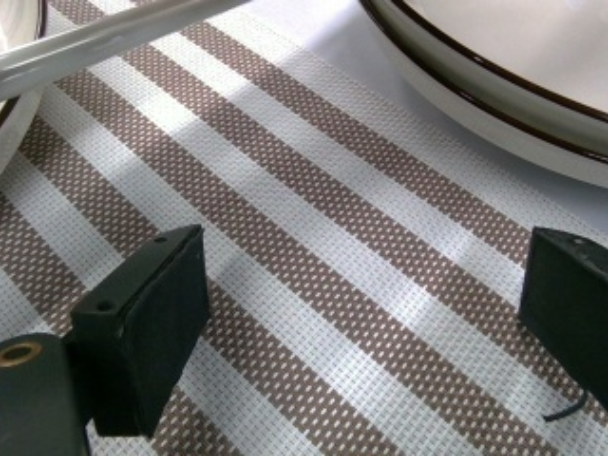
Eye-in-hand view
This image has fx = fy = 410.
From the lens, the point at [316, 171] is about 12.2 centimetres away.
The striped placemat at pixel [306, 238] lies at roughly 11.2 centimetres from the camera.
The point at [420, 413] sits 9.0 centimetres from the camera.
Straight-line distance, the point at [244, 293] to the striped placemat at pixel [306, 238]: 2.2 centimetres.
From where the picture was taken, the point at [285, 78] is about 14.2 centimetres away.
